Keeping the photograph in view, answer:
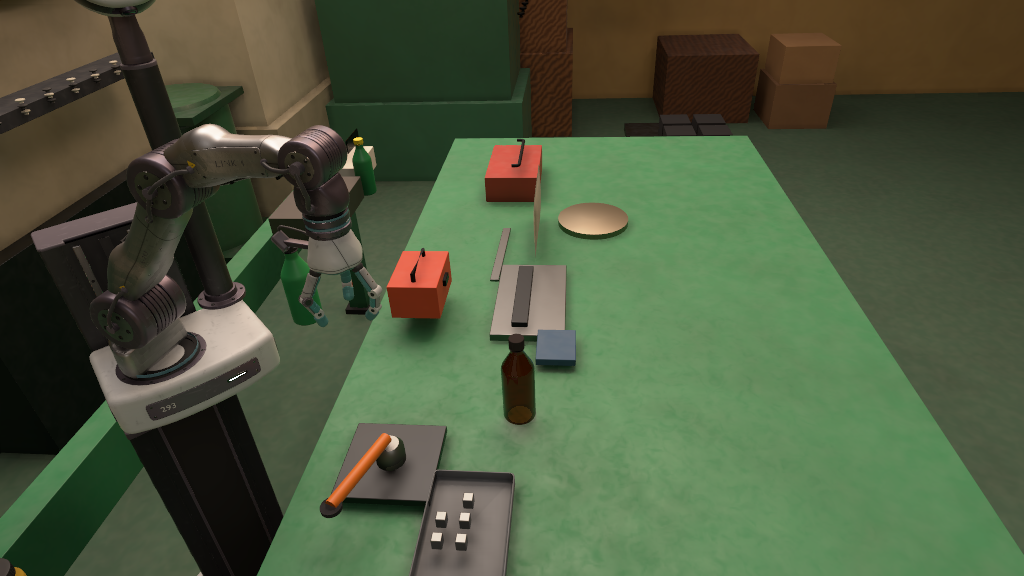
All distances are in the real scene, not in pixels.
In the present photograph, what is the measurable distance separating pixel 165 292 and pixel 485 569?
0.688 metres

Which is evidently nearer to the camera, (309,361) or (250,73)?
(309,361)

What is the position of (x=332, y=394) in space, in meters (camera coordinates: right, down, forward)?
(-0.753, 0.447, 2.596)

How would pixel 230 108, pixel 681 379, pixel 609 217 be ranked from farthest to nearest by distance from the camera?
pixel 230 108
pixel 609 217
pixel 681 379

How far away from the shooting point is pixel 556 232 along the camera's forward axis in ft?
6.313

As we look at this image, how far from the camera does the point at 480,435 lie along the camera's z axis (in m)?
1.235

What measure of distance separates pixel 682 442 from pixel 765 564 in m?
0.267

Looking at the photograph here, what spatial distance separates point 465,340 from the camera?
149.2cm

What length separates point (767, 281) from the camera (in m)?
1.650

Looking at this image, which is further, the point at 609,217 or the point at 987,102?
the point at 987,102

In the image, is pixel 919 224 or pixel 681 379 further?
pixel 919 224

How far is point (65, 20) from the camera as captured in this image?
2449mm

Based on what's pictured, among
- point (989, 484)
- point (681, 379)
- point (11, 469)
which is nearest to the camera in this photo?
point (681, 379)

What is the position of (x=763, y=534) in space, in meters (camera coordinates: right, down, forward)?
(0.417, 0.409, 1.027)

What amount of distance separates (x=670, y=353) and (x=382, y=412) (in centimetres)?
65.6

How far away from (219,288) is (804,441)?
1163 mm

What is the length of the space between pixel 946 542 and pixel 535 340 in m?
0.850

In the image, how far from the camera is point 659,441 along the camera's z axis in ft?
3.947

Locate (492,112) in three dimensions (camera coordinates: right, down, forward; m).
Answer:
(-0.129, -1.158, 4.087)

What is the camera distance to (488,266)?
177.2cm

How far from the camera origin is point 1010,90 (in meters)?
5.514

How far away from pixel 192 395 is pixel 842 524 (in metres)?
1.113

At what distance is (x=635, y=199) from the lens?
6.873ft
